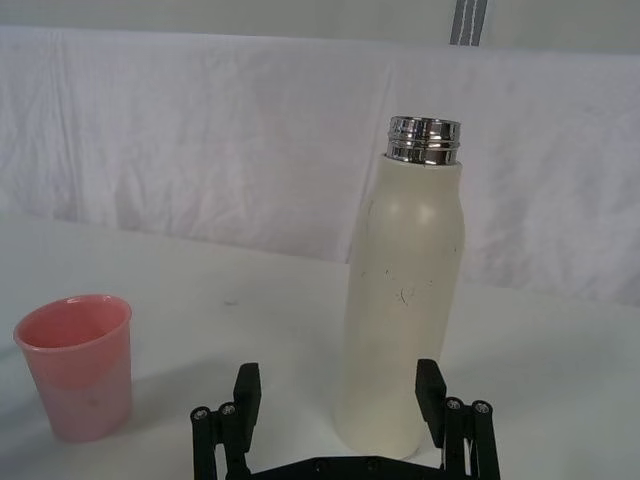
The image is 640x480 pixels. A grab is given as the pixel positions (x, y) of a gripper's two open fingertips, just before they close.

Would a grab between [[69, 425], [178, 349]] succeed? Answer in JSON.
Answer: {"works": false, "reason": "slips"}

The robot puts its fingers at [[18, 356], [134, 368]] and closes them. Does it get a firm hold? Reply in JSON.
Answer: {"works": true}

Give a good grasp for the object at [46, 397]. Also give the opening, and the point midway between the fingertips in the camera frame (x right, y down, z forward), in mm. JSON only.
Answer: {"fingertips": [[1, 377], [150, 336]], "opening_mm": 90, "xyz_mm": [-168, 76, 274]}

